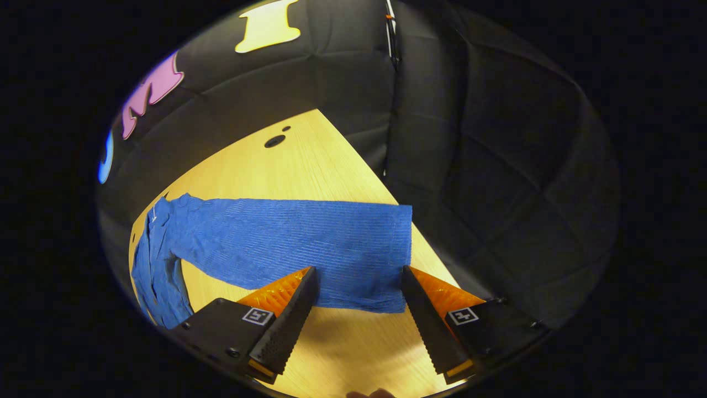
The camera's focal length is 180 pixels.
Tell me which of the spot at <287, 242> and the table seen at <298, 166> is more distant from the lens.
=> table seen at <298, 166>
